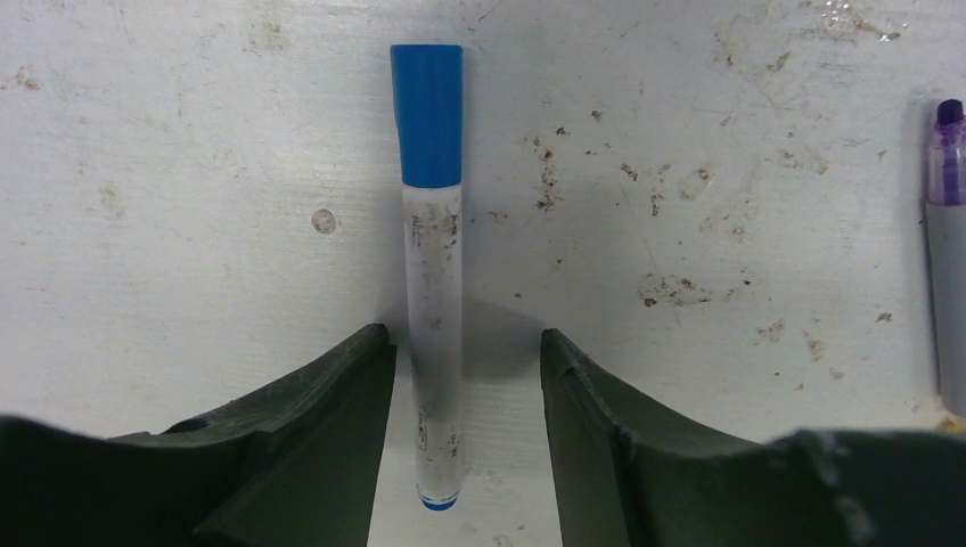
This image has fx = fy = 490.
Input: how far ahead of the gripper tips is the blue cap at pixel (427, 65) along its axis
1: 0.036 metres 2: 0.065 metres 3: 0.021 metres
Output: 3: 0.021 metres
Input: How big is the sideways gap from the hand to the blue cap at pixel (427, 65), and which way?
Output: left: 0.006 metres
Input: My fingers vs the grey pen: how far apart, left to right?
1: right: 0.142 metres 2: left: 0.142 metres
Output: 1: right: 0.142 metres
